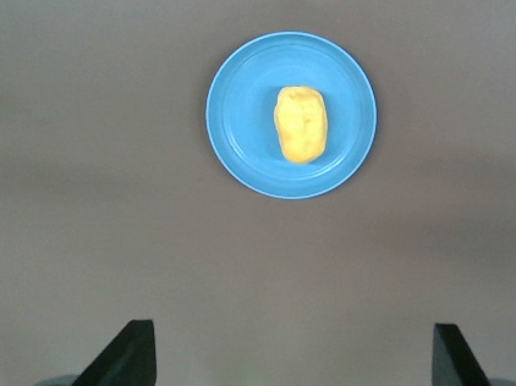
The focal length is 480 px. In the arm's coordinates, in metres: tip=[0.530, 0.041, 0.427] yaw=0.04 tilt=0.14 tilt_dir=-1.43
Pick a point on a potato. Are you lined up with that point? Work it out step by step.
Potato: at (301, 123)
Spot straight below the gripper: (311, 129)
Offset right in the picture ≈ -0.012 m
Offset up in the picture ≈ 0.006 m
Picture right, in the arm's axes = (cos(yaw), sin(yaw)) = (cos(0.04), sin(0.04)) = (0.999, 0.040)
Picture up, in the arm's axes = (-sin(yaw), cos(yaw)) = (-0.040, 0.999)
Move = offset right × picture right + offset up × picture up = -0.012 × (0.999, 0.040) + 0.006 × (-0.040, 0.999) = (-0.012, 0.006) m
Target = tip + move = (0.530, 0.041) + (-0.012, 0.006) = (0.518, 0.047) m
Length of the move = √((-0.012)² + 0.006²) = 0.013 m
Lined up (within 0.02 m)? 0.013 < 0.02, so yes
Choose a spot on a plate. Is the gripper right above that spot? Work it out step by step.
Plate: at (235, 119)
Spot straight below the gripper: (311, 129)
Offset right in the picture ≈ -0.092 m
Offset up in the picture ≈ 0.007 m
Picture right, in the arm's axes = (cos(yaw), sin(yaw)) = (cos(0.04), sin(0.04)) = (0.999, 0.040)
Picture up, in the arm's axes = (-sin(yaw), cos(yaw)) = (-0.040, 0.999)
Move = offset right × picture right + offset up × picture up = -0.092 × (0.999, 0.040) + 0.007 × (-0.040, 0.999) = (-0.092, 0.003) m
Target = tip + move = (0.530, 0.041) + (-0.092, 0.003) = (0.438, 0.044) m
Length of the move = √((-0.092)² + 0.003²) = 0.092 m
Lined up (within 0.02 m)? 0.092 ≥ 0.02, so no
